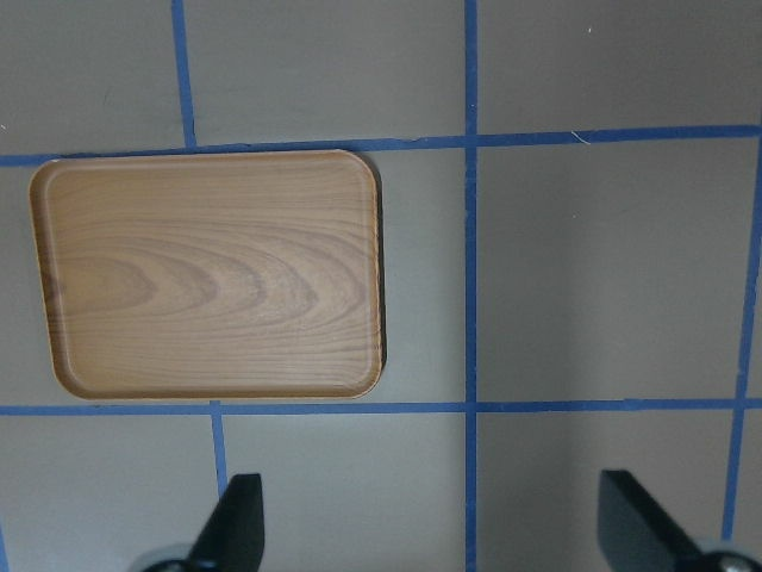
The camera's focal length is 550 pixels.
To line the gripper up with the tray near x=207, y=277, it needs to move 17.6 centimeters left.
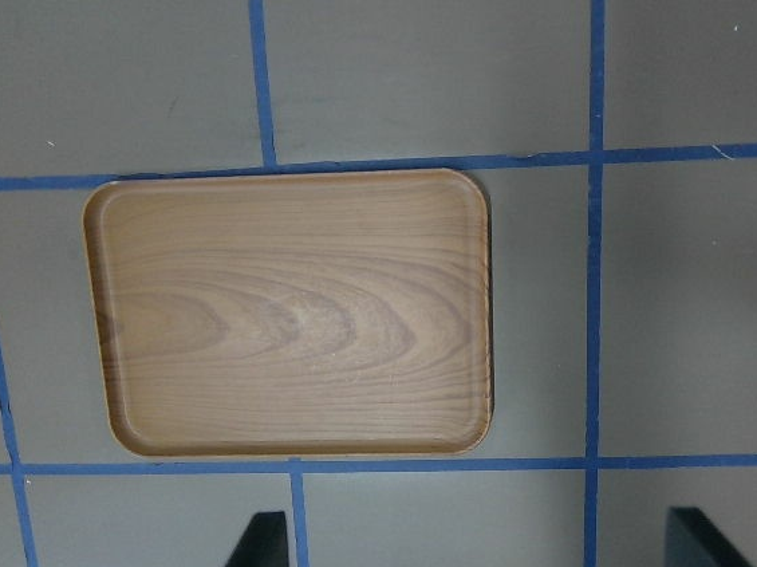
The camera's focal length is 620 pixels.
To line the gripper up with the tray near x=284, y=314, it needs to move 12.5 centimeters left.
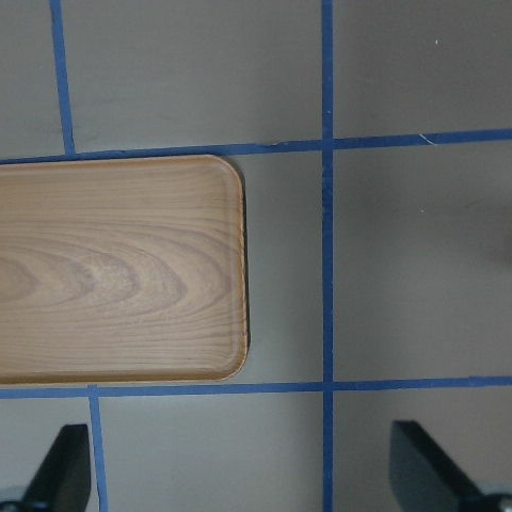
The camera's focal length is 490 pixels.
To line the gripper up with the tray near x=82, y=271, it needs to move 13.0 centimeters left.
